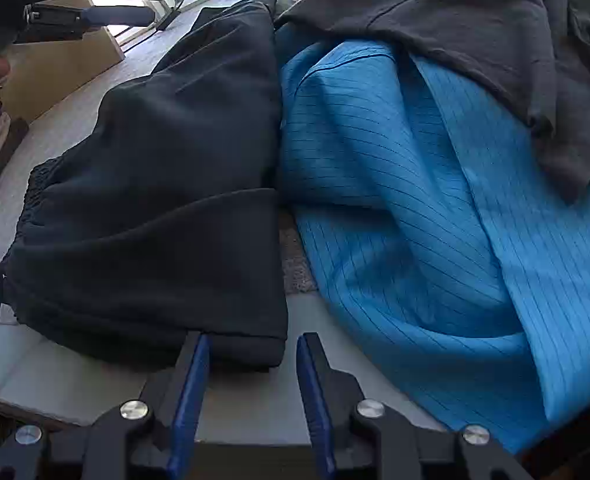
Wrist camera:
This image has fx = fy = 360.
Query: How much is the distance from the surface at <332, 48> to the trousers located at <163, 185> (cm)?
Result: I'd say 13.4 cm.
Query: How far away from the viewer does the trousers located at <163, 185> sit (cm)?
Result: I'd estimate 17.3 cm.
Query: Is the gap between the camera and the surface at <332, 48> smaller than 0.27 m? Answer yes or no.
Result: Yes.
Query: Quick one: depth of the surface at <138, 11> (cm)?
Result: 23.2 cm or so.
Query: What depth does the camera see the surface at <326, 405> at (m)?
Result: About 0.081 m from the camera.
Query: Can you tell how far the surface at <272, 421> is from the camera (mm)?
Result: Depth: 140 mm.
